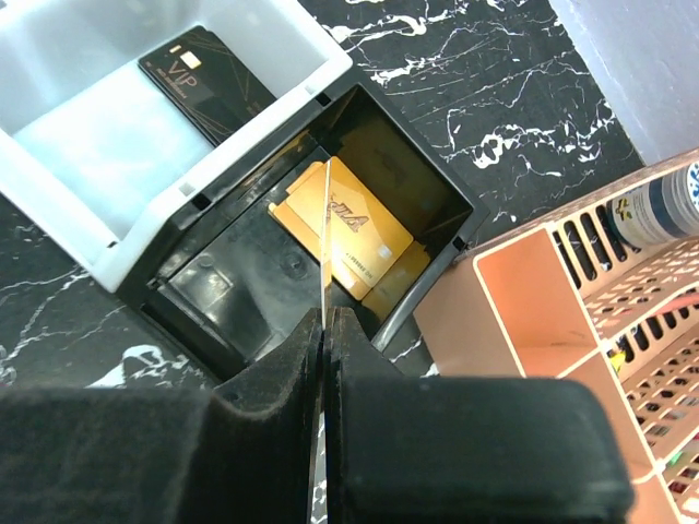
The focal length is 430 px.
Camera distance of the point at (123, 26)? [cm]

Its depth is about 25 centimetres.

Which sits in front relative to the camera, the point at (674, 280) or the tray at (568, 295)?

The tray at (568, 295), it seems.

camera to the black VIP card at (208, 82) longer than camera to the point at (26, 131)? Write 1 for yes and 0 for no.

1

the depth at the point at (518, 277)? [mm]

Estimated at 284 millimetres.

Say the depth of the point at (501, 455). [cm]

Its depth is about 3 centimetres.

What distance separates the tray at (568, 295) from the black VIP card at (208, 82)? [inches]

11 inches or so.

